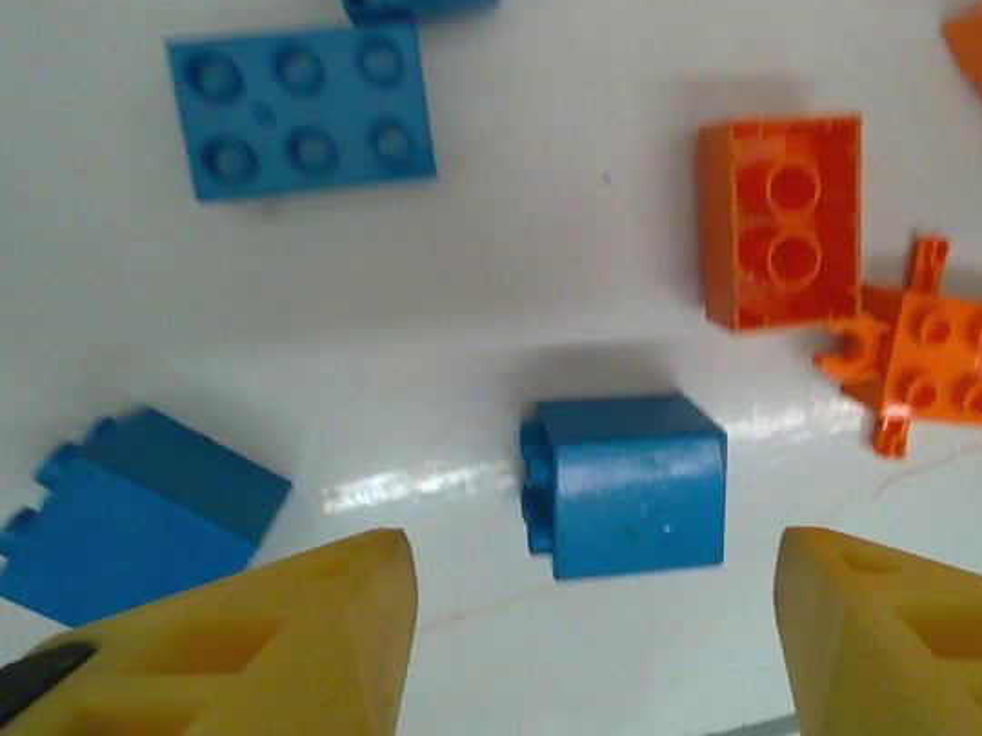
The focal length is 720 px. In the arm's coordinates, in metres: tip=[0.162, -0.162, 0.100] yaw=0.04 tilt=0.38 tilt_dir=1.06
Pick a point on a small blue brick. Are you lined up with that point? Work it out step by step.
Small blue brick: pixel (106, 546)
Where the gripper would land: (521, 396)
Offset right in the image ≈ -0.084 m
Offset up in the image ≈ -0.017 m
Image right, in the arm's axes = (cos(yaw), sin(yaw)) = (cos(0.04), sin(0.04)) = (0.999, 0.040)
Image up, in the arm's axes = (-sin(yaw), cos(yaw)) = (-0.040, 0.999)
Move = offset right × image right + offset up × image up = -0.084 × (0.999, 0.040) + (-0.017) × (-0.040, 0.999) = (-0.083, -0.020) m
Goal = tip + move = (0.162, -0.162) + (-0.083, -0.020) = (0.079, -0.182) m
Length of the move = √((-0.083)² + (-0.020)²) = 0.085 m
Lined up (within 0.02 m)? 0.085 ≥ 0.02, so no
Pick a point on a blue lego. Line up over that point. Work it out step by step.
Blue lego: pixel (624, 495)
Where the gripper would land: (521, 396)
Offset right in the image ≈ 0.018 m
Offset up in the image ≈ -0.015 m
Image right, in the arm's axes = (cos(yaw), sin(yaw)) = (cos(0.04), sin(0.04)) = (0.999, 0.040)
Image up, in the arm's axes = (-sin(yaw), cos(yaw)) = (-0.040, 0.999)
Move = offset right × image right + offset up × image up = 0.018 × (0.999, 0.040) + (-0.015) × (-0.040, 0.999) = (0.019, -0.014) m
Goal = tip + move = (0.162, -0.162) + (0.019, -0.014) = (0.181, -0.176) m
Length of the move = √(0.019² + (-0.014)²) = 0.024 m
Lined up before the move (within 0.02 m)? 0.024 ≥ 0.02, so no
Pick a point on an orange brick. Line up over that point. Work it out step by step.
Orange brick: pixel (782, 177)
Where the gripper would land: (521, 396)
Offset right in the image ≈ 0.058 m
Offset up in the image ≈ 0.053 m
Image right, in the arm's axes = (cos(yaw), sin(yaw)) = (cos(0.04), sin(0.04)) = (0.999, 0.040)
Image up, in the arm's axes = (-sin(yaw), cos(yaw)) = (-0.040, 0.999)
Move = offset right × image right + offset up × image up = 0.058 × (0.999, 0.040) + 0.053 × (-0.040, 0.999) = (0.056, 0.055) m
Goal = tip + move = (0.162, -0.162) + (0.056, 0.055) = (0.218, -0.107) m
Length of the move = √(0.056² + 0.055²) = 0.078 m
Lined up before the move (within 0.02 m)? 0.078 ≥ 0.02, so no
